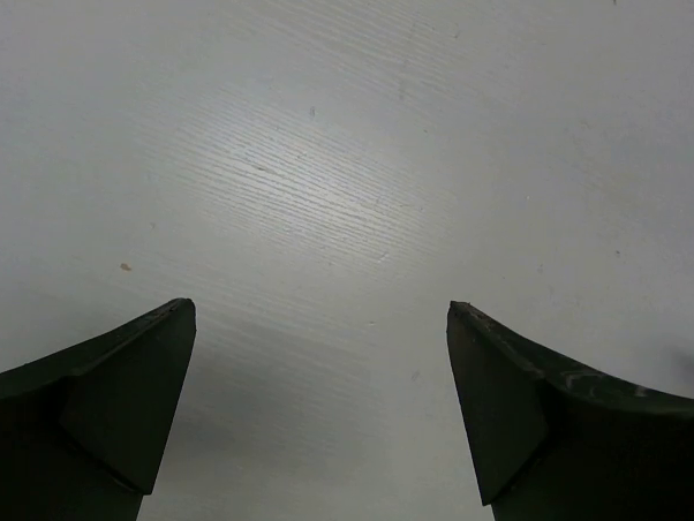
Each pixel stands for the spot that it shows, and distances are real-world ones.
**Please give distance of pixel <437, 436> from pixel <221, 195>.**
That's roughly 219 mm.

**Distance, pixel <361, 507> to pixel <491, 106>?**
Just about 293 mm.

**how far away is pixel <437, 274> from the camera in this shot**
316 mm or so.

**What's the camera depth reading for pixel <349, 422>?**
That's 301 mm.

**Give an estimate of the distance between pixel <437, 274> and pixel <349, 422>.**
Just about 116 mm.

